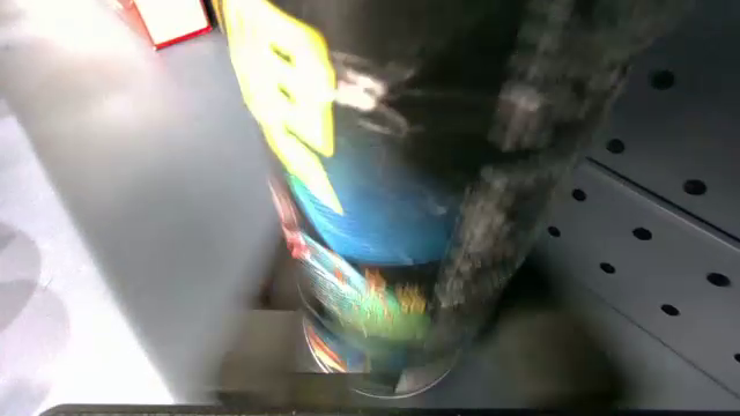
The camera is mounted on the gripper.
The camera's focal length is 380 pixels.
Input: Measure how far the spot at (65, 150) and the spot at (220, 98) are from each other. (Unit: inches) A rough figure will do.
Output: About 4 inches.
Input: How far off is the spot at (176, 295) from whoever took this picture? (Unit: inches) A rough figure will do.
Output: About 7 inches.
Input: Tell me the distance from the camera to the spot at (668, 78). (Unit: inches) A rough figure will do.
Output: About 4 inches.
